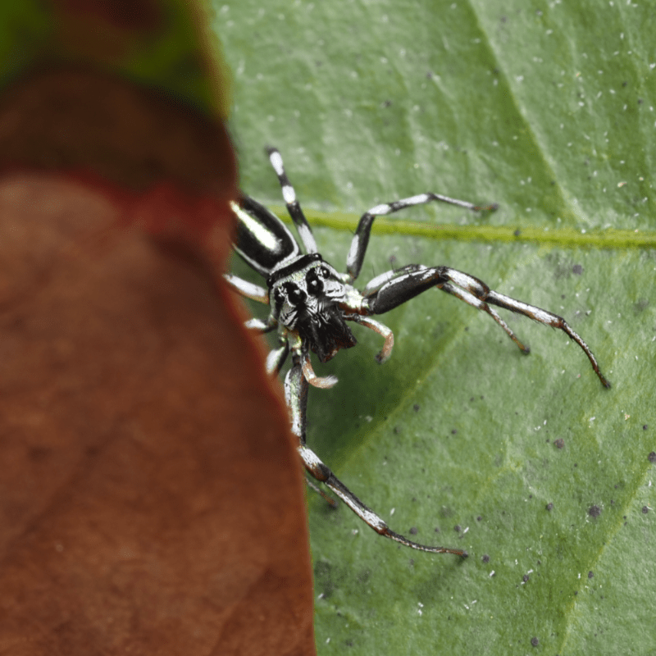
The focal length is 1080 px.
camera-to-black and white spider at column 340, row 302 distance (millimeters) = 34
